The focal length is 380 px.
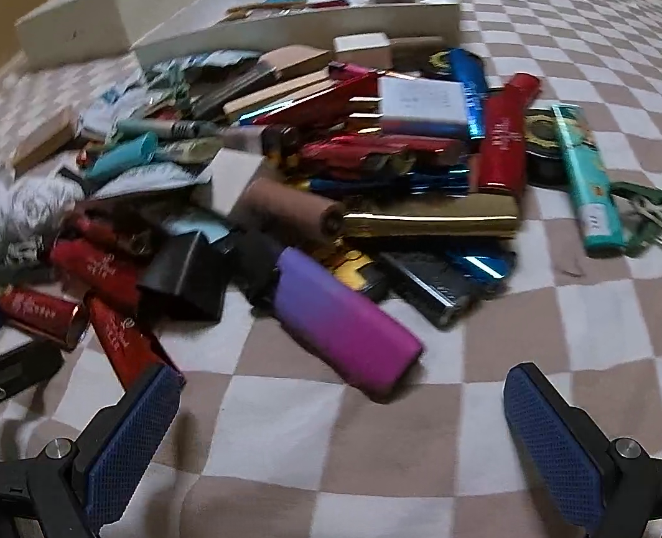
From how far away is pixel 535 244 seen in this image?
0.15m

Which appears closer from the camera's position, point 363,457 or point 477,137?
point 363,457

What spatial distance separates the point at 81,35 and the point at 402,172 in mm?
606

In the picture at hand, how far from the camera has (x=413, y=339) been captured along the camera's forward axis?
0.381ft

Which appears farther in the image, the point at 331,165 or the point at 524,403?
the point at 331,165

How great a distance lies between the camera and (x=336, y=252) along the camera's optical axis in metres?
0.15

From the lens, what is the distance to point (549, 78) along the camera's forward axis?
234 millimetres

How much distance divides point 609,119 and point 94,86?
21.02 inches

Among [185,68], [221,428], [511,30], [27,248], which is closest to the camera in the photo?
[221,428]

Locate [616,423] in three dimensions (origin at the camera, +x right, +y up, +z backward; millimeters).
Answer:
(93, -52, -93)

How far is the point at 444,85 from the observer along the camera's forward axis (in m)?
0.18

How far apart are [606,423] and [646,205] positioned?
10.4cm

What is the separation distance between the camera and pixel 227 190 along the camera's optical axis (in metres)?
0.17

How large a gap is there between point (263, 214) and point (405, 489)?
0.385ft

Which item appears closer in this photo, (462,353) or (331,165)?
(462,353)

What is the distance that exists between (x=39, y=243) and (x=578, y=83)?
0.38 meters

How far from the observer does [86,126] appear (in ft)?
0.83

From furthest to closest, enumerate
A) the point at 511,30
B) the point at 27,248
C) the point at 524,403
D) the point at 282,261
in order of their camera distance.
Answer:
1. the point at 511,30
2. the point at 27,248
3. the point at 282,261
4. the point at 524,403

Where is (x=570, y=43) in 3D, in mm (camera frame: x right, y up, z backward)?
(238, 223, -279)

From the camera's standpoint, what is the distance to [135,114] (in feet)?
0.78

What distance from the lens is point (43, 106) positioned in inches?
14.41

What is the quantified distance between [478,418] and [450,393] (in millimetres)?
13

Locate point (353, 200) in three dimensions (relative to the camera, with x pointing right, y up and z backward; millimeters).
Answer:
(9, 28, -156)
